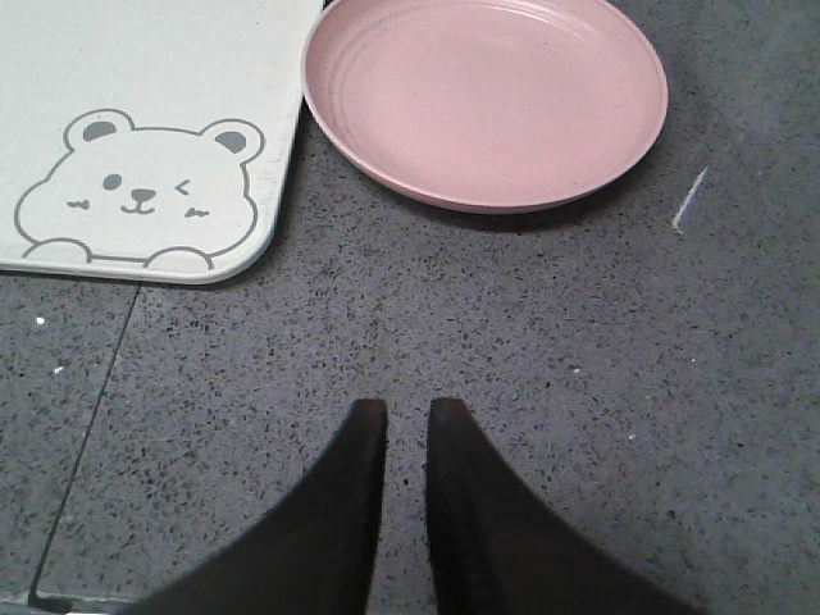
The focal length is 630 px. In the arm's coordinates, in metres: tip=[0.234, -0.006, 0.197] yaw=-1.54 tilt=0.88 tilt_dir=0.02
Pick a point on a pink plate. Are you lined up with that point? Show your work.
Pink plate: at (474, 105)
Going straight down, the gripper lands at: (397, 547)
Error right in the image ≈ 0.041 m
Error up in the image ≈ 0.238 m
Image right, in the arm's axes = (cos(yaw), sin(yaw)) = (cos(-1.54), sin(-1.54)) = (0.031, -1.000)
Image up, in the arm's axes = (-sin(yaw), cos(yaw)) = (1.000, 0.031)
Move = error right × image right + error up × image up = 0.041 × (0.031, -1.000) + 0.238 × (1.000, 0.031) = (0.239, -0.034) m
New position = tip + move = (0.234, -0.006) + (0.239, -0.034) = (0.473, -0.040) m
Length of the move = √(0.239² + (-0.034)²) = 0.241 m
Lined up (within 0.02 m)? 0.241 ≥ 0.02, so no
